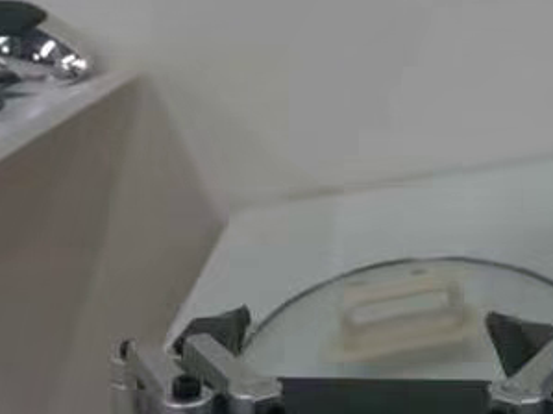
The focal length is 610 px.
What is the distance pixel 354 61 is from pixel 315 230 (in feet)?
0.65

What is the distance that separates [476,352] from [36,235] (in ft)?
2.06

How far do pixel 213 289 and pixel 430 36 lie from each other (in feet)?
1.18

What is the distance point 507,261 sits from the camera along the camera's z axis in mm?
528

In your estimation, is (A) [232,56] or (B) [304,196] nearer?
(A) [232,56]

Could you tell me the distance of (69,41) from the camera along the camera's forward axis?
671 mm

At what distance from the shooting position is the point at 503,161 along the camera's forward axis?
2.319 feet

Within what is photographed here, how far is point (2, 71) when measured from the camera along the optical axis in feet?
2.18

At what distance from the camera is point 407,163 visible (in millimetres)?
728

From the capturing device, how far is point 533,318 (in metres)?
0.45

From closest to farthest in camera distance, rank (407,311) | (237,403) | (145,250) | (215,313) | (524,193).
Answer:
1. (237,403)
2. (407,311)
3. (215,313)
4. (524,193)
5. (145,250)

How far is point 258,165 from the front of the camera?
2.494 feet

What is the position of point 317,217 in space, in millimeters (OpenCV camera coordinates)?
(49, 11, 707)

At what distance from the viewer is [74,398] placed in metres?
0.96

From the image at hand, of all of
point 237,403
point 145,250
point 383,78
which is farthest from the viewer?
point 145,250

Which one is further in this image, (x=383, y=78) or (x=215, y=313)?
(x=383, y=78)

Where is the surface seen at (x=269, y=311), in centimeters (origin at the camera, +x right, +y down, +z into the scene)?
(-0.5, 9.3, 55.4)

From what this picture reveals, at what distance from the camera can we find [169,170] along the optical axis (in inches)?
30.76

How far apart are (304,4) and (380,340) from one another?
0.41 metres

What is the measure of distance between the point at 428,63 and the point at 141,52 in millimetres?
333

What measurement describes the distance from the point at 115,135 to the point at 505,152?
476mm

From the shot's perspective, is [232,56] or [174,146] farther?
[174,146]

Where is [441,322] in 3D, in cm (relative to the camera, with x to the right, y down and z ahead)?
(11.3, 7.9, 41.0)
